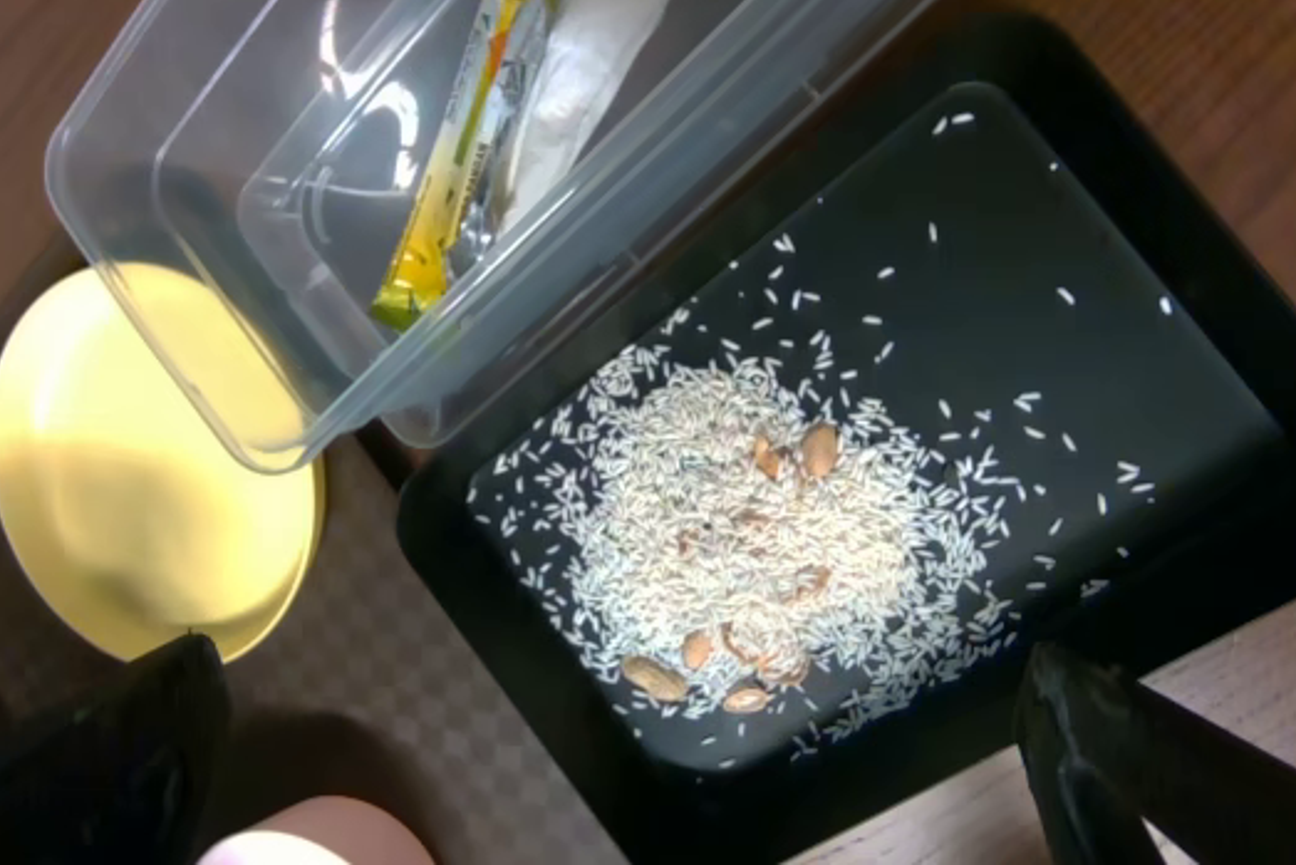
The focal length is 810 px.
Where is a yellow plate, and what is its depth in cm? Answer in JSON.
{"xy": [159, 539], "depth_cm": 38.1}
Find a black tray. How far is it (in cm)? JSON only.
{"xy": [1255, 430], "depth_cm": 24.8}
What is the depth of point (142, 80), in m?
0.242
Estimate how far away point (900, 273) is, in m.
0.272
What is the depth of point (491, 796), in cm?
34.8
